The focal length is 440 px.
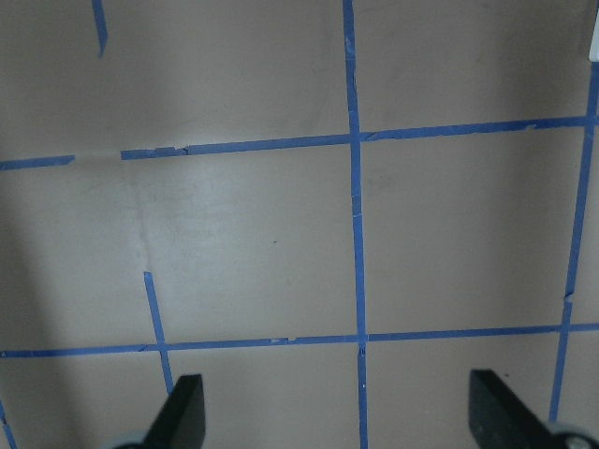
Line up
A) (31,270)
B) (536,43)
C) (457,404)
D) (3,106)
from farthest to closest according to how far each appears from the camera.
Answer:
(457,404), (31,270), (3,106), (536,43)

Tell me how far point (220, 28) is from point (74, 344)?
16.43 inches

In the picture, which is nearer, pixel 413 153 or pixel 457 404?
pixel 413 153

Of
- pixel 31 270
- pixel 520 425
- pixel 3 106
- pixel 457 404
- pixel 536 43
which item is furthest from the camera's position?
pixel 457 404

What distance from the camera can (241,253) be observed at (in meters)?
0.500

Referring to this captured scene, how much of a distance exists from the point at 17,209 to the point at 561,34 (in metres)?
0.601

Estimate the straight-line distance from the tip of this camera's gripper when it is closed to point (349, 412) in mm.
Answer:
445

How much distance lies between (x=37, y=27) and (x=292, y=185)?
30.0 cm

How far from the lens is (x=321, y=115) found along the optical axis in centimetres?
44.8

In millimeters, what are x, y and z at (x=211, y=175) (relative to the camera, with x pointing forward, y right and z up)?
(472, -97, 53)

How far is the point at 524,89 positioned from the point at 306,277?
0.988 ft

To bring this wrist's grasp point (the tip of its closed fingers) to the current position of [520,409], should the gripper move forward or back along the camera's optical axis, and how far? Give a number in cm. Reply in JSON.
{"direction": "back", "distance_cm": 4.3}

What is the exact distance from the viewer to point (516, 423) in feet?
0.370

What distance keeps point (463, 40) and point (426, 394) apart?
41.3 cm

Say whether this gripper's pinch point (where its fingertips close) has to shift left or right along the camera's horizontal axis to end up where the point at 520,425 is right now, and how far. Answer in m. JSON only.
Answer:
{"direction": "right", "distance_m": 0.044}

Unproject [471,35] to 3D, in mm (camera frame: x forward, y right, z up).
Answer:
(420, 164, 183)

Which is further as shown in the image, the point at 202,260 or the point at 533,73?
the point at 202,260

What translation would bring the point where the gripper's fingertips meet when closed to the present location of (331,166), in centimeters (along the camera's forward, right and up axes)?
(30.4, 2.1, 12.0)

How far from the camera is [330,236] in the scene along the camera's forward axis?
0.489 meters

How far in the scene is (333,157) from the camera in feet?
1.513

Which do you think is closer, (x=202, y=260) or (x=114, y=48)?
(x=114, y=48)

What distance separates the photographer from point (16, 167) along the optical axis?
0.478 meters

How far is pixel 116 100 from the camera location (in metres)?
0.451

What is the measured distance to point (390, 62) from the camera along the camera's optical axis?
43.0 cm

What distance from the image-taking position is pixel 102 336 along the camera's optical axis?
0.540 metres

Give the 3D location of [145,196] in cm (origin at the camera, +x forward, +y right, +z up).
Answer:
(48.3, -17.3, 3.1)

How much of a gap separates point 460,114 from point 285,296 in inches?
10.87
